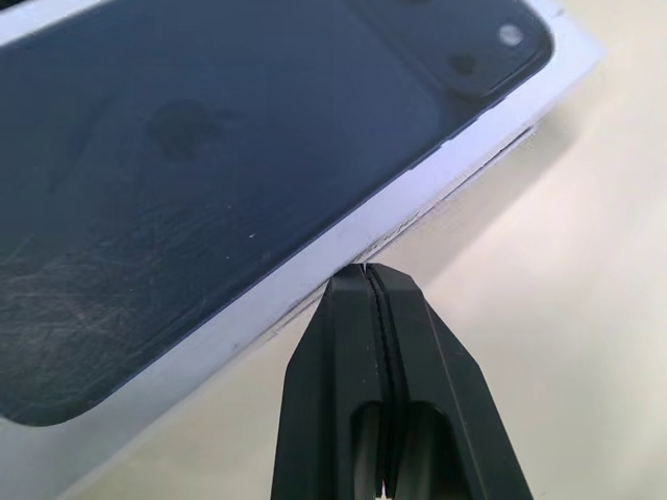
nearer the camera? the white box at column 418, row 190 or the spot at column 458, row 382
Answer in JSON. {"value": "spot at column 458, row 382"}
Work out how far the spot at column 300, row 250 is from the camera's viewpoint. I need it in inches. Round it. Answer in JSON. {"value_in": 4}
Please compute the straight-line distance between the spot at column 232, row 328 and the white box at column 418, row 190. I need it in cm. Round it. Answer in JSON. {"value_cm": 5}
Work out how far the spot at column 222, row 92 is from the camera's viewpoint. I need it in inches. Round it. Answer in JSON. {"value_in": 4}
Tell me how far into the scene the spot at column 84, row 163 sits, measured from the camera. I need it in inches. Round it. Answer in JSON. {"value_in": 4}
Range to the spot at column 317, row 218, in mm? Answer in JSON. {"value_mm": 92}
